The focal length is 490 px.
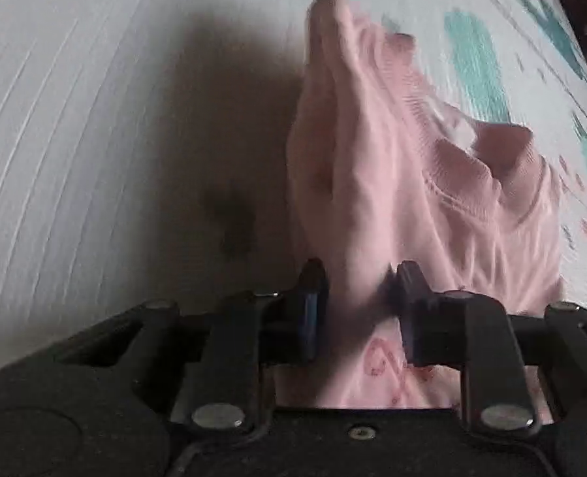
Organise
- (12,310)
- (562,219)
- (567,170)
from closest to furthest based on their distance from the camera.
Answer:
(12,310) → (562,219) → (567,170)

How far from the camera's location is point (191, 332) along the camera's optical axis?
9.5cm

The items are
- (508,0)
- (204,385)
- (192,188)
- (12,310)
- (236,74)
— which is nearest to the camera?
(204,385)

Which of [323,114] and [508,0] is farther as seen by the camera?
[508,0]

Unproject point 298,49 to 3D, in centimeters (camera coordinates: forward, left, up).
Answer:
(22.5, -0.1, 9.1)

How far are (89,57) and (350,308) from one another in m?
0.12

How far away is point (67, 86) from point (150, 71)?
3.4 centimetres

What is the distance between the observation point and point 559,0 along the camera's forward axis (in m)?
1.17

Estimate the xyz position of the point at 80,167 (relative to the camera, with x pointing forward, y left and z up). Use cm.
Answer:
(13.7, 6.5, 1.9)

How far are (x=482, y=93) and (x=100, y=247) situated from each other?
347mm

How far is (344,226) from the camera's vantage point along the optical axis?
5.37 inches

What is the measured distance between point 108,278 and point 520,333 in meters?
0.11

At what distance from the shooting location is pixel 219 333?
8.9 centimetres

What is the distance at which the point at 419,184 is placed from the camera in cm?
17.1

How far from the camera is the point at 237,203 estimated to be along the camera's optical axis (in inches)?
6.85

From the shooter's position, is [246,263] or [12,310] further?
[246,263]

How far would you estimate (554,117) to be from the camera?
53.5 cm

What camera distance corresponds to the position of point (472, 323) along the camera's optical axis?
0.300 feet

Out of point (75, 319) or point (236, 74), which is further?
point (236, 74)

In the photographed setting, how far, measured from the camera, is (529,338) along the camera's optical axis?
8.9 cm

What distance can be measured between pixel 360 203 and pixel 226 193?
55 millimetres

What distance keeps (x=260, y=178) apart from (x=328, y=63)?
52mm

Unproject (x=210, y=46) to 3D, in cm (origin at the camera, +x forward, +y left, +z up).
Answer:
(18.6, 3.6, 7.7)
